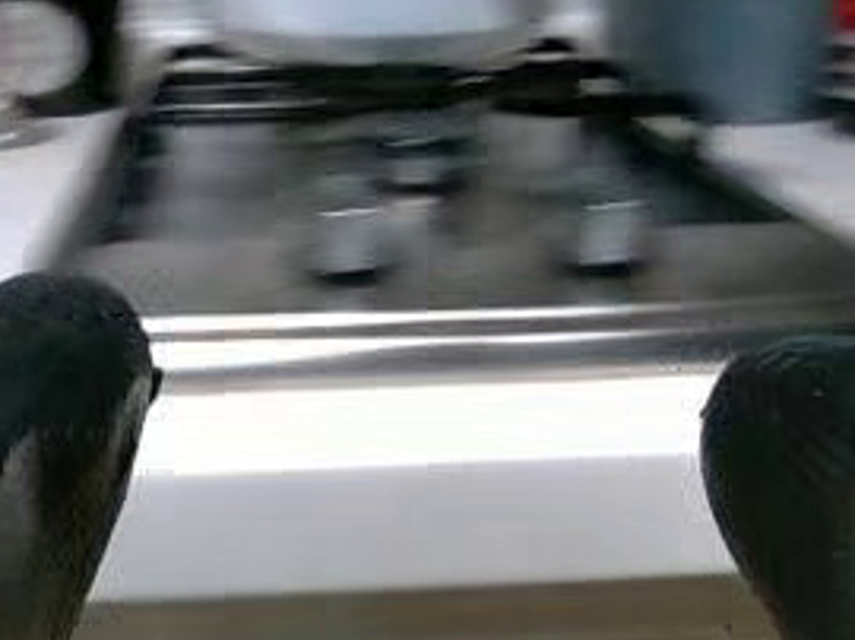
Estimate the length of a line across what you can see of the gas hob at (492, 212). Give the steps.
Actual span ≈ 25.8 cm
Edges: (73, 216), (783, 210)
Span in pixels = √((783 − 73)² + (216 − 210)²) = 710 px
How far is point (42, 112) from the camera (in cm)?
73.5
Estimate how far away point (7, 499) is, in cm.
7.2
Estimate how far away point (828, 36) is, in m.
0.677
